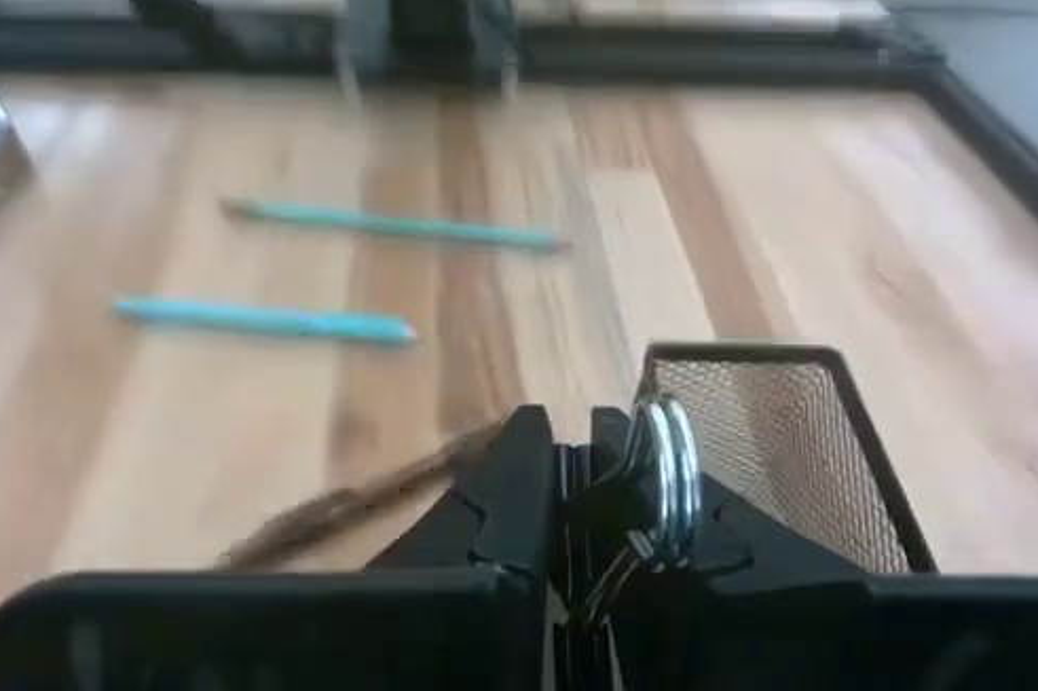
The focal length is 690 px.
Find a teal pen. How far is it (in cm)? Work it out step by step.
Position in the image: (282, 322)
Edges: (114, 309), (414, 332)
Apparent size = √((414 - 114)² + (332 - 309)²) = 301 px
Physical size ≈ 13.9 cm
Distance from the camera = focal length · physical size / apparent size = 690 · 13.9 / 301 = 31.9 cm
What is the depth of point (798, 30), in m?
0.547
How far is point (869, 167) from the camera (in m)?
0.439
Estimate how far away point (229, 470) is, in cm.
26.3
